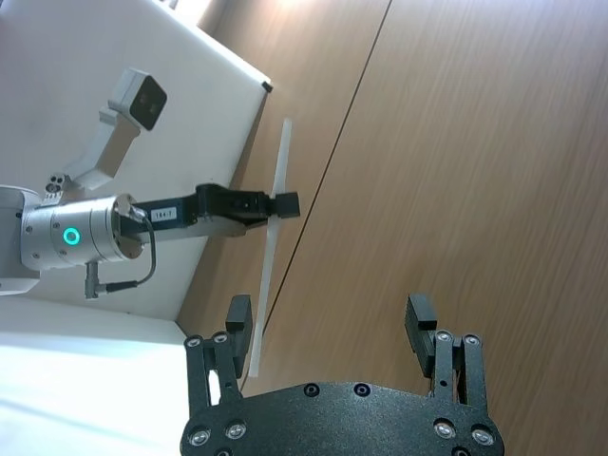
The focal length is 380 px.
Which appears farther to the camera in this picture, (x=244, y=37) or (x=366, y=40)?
(x=244, y=37)

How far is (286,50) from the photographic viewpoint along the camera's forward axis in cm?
85.9

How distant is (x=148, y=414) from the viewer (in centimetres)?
54.7

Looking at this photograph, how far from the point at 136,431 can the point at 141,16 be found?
2.357 feet

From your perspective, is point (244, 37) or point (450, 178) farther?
point (244, 37)

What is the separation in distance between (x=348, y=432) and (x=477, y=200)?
1.387 feet

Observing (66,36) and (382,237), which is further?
(66,36)

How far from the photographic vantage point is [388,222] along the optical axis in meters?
0.55

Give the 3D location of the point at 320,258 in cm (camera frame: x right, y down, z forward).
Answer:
(2.8, 5.4, 64.1)

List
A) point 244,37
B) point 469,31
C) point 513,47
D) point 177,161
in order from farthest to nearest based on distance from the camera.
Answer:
point 244,37
point 177,161
point 469,31
point 513,47

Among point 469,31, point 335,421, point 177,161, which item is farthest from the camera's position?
point 177,161

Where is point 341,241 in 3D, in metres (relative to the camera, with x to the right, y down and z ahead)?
(0.061, 0.024, 0.614)

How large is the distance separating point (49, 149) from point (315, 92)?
1.694 feet

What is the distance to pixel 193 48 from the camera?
77.8cm

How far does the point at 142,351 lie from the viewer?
0.74 m

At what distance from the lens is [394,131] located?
1.904 ft

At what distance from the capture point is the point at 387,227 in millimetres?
553

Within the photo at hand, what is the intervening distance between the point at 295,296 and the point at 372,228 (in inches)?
7.63

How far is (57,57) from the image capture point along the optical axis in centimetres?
66.5

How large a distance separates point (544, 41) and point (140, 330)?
87.7cm

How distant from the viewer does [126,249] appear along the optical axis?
32.1cm

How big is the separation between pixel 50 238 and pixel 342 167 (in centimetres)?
45.3

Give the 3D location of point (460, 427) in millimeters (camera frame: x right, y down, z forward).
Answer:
(42, 54, 100)
